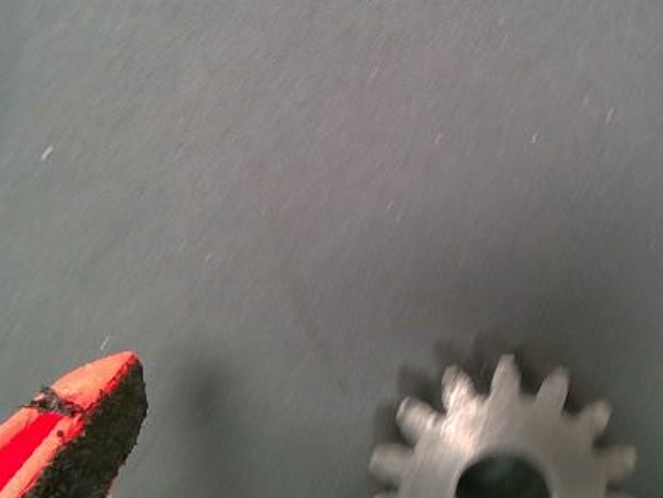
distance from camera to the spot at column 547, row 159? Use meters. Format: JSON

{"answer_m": 0.12}

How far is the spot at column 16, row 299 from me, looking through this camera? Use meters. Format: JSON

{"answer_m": 0.13}

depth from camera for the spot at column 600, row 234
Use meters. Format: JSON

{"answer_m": 0.12}

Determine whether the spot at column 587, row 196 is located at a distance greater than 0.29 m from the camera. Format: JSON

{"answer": false}

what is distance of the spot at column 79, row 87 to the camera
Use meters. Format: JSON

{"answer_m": 0.13}

